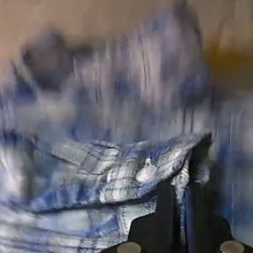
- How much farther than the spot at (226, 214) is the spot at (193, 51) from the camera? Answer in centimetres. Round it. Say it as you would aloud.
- Seven centimetres.
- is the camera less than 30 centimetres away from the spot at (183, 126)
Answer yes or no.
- Yes.
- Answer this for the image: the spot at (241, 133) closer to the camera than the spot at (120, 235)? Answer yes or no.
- No.
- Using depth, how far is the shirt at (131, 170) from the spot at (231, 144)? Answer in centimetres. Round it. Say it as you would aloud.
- Seven centimetres.
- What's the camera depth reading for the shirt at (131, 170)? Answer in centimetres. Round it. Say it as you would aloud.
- Nineteen centimetres.
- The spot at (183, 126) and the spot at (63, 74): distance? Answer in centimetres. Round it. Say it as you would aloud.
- Fourteen centimetres.
